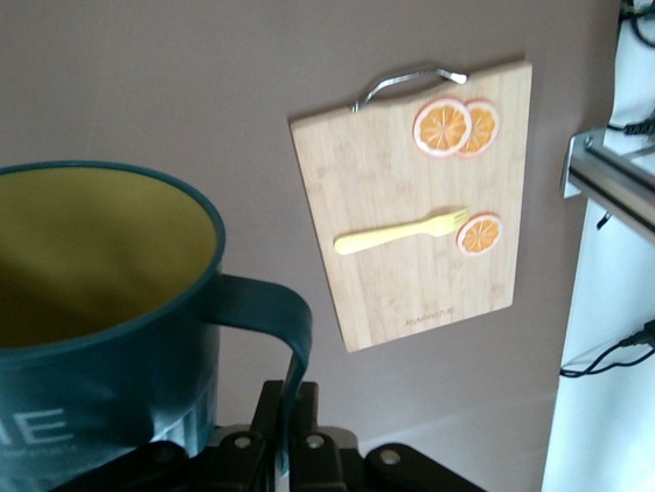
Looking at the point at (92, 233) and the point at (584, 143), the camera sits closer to the point at (92, 233).
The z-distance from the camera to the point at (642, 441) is 1032 millimetres.
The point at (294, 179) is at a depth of 471 millimetres.
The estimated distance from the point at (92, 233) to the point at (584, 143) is 524 millimetres.
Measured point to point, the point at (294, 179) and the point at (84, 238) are 337 millimetres apart.
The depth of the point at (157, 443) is 111 millimetres.
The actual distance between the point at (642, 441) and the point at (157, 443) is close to 1259 millimetres.
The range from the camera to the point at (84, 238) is 143 millimetres.
